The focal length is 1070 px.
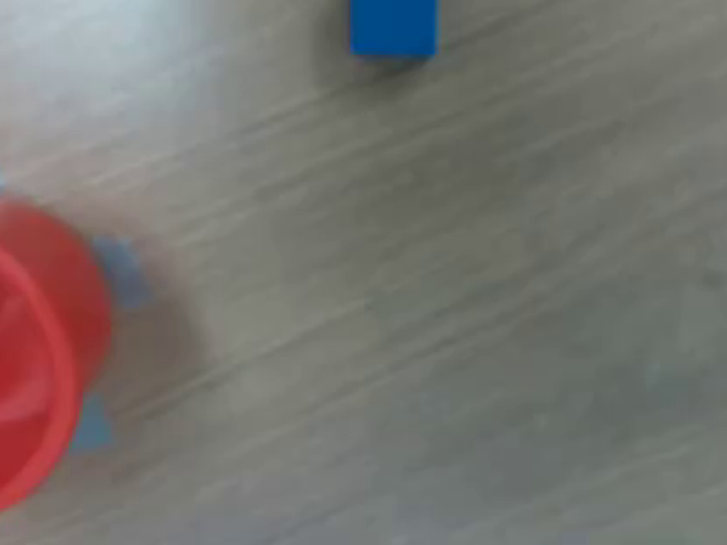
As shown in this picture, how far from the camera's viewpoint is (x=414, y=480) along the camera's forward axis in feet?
1.272

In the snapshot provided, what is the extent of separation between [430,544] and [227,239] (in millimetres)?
135

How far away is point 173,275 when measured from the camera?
37.1 centimetres

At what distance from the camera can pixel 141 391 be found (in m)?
0.381

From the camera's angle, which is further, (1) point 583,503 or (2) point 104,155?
(1) point 583,503

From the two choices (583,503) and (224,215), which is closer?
(224,215)

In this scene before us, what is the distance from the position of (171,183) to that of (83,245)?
0.117 feet

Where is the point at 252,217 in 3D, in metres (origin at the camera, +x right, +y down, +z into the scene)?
(-0.037, -0.019, 0.365)

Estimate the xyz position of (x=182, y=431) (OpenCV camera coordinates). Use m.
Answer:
(-0.064, 0.057, 0.385)

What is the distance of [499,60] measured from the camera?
351 mm

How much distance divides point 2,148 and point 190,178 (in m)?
0.061

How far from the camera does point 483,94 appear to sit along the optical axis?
353 millimetres

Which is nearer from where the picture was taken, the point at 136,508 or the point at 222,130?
the point at 222,130

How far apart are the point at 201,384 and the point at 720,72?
0.205 meters

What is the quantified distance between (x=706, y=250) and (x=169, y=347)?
0.188 meters

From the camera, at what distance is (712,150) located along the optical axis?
1.169 feet

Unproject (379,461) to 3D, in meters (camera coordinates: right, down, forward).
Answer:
(0.006, 0.068, 0.386)

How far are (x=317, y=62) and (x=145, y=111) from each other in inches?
2.30

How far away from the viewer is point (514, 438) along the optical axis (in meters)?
0.383

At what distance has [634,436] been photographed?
0.382 metres

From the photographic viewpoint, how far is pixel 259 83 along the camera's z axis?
35.4 cm
